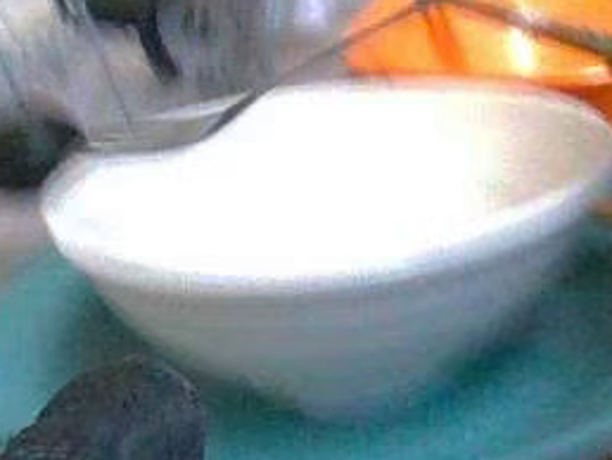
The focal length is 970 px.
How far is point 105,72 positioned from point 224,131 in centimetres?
28.5

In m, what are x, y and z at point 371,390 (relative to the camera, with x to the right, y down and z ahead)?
(0.016, 0.040, 0.233)

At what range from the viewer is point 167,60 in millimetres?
564

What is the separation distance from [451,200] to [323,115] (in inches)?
2.10

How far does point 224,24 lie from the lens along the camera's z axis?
580 millimetres

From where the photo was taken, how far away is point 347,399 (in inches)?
9.36

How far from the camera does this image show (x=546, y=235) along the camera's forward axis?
21.8cm

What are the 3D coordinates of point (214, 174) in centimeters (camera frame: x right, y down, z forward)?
(-3.0, -1.7, 32.1)

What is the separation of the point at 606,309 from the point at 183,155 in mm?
140

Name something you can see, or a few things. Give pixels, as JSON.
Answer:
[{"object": "plate", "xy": [598, 371]}, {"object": "bowl", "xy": [338, 240]}]

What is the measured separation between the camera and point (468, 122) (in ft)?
1.04

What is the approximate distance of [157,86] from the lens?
56.4 cm

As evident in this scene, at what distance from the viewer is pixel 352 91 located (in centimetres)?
33.4

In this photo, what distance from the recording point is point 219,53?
580mm

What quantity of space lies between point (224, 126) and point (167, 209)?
4.0 centimetres
